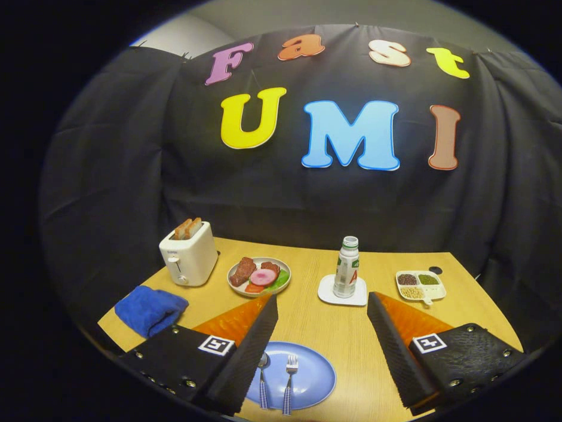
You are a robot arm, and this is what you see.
Q1. How far is it from the spot at pixel (362, 112) over to the spot at pixel (328, 213) (centimetres)? A rough figure will do.
A1. 42 centimeters

Q2. delta depth the spot at pixel (245, 160) vs the spot at pixel (362, 112) (centimetres)? A rough figure will do.
A2. 18 centimeters

Q3. Compute the depth of the spot at pixel (363, 286) in camera coordinates. Use centimetres. A rough figure will do.
A3. 47 centimeters

Q4. Would the spot at pixel (218, 104) be farther from the viewpoint than the spot at pixel (459, 109)? Return a boolean.
A4. true

Q5. Where along the depth axis is the spot at pixel (276, 82), counting from the camera (centimetres)? A rough figure will do.
A5. 59 centimeters

